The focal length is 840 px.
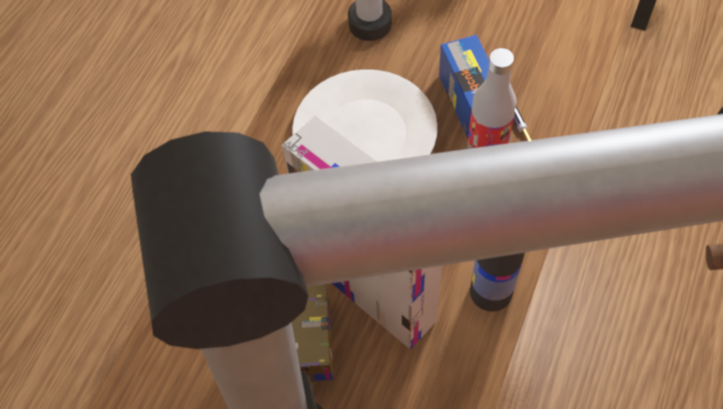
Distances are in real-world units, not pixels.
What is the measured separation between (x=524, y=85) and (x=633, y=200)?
79.9cm

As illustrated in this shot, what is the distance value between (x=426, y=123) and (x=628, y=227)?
73.1 cm

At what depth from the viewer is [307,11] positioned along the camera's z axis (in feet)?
8.501

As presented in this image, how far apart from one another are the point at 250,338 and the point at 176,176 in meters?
0.128

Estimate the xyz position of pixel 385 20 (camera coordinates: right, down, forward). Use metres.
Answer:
(0.040, -0.304, 1.391)

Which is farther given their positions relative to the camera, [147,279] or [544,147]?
[544,147]

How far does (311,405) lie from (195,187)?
0.514m

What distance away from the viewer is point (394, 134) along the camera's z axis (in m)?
1.315

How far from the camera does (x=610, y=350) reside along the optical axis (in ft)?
6.634

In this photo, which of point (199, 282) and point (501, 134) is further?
point (501, 134)

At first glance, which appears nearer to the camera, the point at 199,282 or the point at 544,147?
the point at 199,282

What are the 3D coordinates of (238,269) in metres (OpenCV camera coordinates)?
(-0.075, 0.039, 0.510)

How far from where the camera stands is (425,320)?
110.9 cm

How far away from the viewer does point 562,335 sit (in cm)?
204.6

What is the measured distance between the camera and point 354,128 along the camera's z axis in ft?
4.344

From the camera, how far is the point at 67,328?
2.106m

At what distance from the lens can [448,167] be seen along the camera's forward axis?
57.2cm
